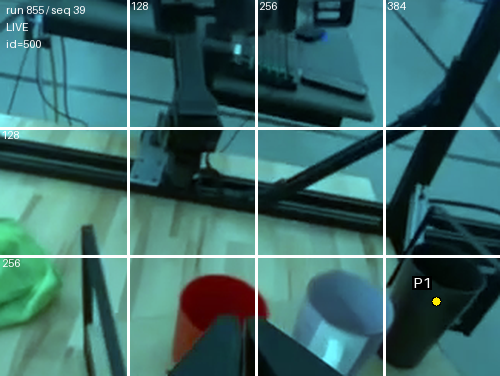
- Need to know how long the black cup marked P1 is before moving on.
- 14.3 cm.
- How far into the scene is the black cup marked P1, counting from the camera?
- 49.6 cm.
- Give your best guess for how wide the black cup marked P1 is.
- 6.9 cm.
